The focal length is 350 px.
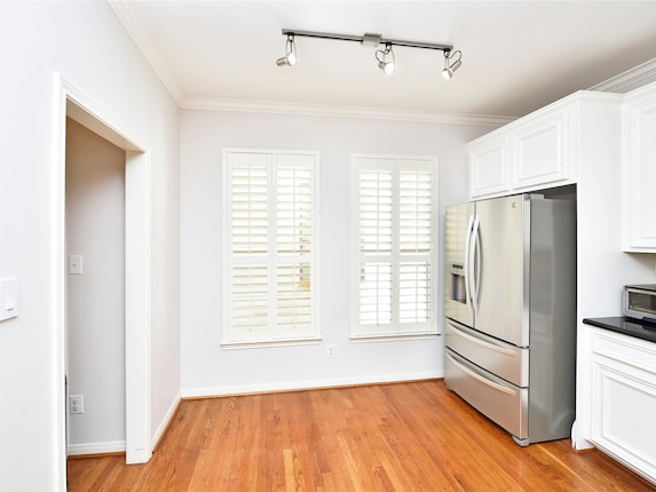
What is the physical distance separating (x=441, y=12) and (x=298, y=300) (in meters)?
2.40

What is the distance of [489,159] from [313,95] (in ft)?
5.39

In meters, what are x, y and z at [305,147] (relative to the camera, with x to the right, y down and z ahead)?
(-0.21, -0.92, 3.24)

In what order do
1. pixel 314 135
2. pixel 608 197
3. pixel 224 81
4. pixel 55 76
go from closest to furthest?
pixel 55 76 < pixel 608 197 < pixel 224 81 < pixel 314 135

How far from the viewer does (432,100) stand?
3091 millimetres

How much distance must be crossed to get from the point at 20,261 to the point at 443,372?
133 inches

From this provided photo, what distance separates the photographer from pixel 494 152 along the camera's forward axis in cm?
299

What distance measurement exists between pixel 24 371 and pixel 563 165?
2.93 m

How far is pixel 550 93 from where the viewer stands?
2926 millimetres

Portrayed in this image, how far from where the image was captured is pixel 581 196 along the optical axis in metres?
2.22

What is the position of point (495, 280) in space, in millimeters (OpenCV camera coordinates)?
(1243, 259, 2565)

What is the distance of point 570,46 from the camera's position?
86.6 inches

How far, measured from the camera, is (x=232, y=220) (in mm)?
3132

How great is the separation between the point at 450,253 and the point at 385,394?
1.41m

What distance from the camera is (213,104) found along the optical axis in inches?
121

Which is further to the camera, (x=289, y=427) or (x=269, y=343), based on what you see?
(x=269, y=343)

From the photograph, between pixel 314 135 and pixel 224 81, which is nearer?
pixel 224 81

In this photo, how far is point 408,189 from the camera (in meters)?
3.38

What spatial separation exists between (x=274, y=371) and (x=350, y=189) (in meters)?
1.84

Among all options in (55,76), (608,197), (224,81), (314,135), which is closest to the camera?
(55,76)

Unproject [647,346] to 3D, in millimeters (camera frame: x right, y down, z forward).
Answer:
(1775, 556, 1902)

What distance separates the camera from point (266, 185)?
10.4ft
